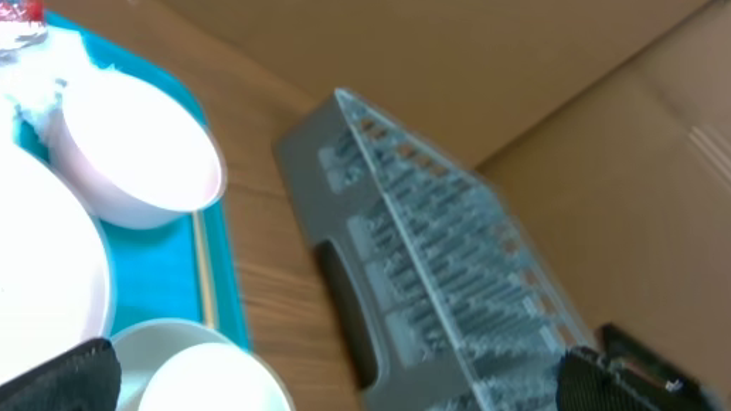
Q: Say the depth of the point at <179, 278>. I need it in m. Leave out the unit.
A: 0.324
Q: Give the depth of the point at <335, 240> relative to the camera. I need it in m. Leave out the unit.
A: 0.474
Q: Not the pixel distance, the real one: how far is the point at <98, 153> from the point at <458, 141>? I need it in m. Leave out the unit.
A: 0.806
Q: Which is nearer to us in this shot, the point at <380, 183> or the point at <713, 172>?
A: point at <380, 183>
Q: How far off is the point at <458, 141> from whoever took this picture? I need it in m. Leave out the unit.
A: 1.008
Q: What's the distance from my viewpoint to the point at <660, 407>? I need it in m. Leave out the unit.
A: 0.070
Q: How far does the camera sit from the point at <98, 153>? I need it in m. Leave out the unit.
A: 0.308
